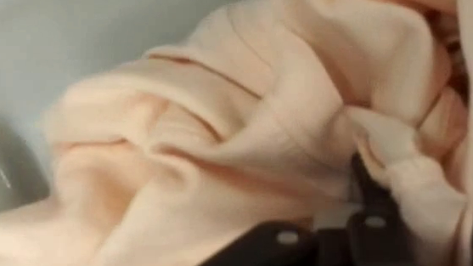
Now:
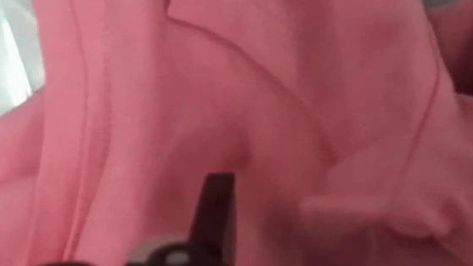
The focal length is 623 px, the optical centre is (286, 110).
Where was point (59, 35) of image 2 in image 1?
out of view
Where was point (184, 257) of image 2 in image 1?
on the gripper
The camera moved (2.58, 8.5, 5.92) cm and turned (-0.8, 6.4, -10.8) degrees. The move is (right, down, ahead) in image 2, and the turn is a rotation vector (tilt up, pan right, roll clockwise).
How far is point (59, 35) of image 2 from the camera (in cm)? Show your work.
In image 1: out of view, so can't triangulate
Estimated depth ≈ 18.0 cm
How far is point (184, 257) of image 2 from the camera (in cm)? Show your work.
In image 1: it moves with the camera, so can't triangulate
Estimated depth ≈ 11.4 cm
